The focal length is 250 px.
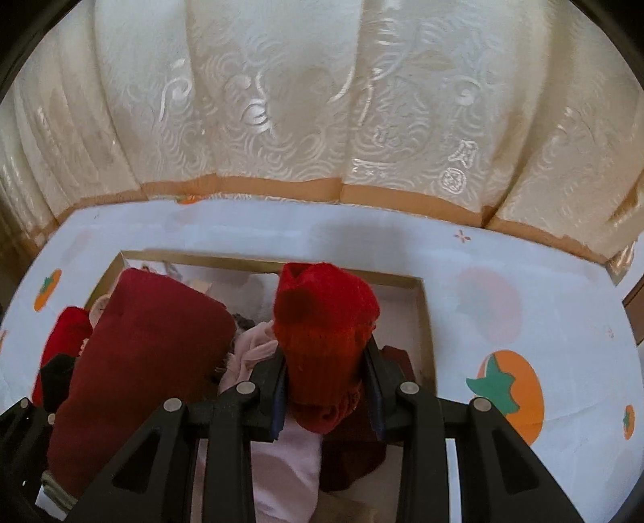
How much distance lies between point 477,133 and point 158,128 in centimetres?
35.6

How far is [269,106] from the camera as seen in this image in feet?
0.636

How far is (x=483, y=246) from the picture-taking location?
0.238m

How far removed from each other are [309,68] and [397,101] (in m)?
0.085

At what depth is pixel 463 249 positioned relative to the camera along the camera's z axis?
0.768ft

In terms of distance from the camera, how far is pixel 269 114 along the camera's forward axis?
0.202 meters

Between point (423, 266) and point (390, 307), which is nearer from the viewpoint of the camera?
point (390, 307)

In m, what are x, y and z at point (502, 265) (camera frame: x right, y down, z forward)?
(0.195, -0.013, 0.219)

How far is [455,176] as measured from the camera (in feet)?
0.710

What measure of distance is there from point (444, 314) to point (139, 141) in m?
0.411

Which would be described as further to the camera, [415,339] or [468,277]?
[468,277]

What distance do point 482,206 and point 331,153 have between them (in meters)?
0.187

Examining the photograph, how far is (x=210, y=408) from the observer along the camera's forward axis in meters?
0.068

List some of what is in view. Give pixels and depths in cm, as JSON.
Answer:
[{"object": "bright red garment", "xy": [326, 322], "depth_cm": 8.7}, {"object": "cream curtain", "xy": [314, 105], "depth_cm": 19.5}]

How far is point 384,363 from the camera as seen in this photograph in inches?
3.58

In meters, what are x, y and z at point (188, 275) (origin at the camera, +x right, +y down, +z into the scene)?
(-0.124, -0.002, 0.200)

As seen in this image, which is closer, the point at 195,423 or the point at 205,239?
the point at 195,423

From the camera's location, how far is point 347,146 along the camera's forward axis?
0.224 m
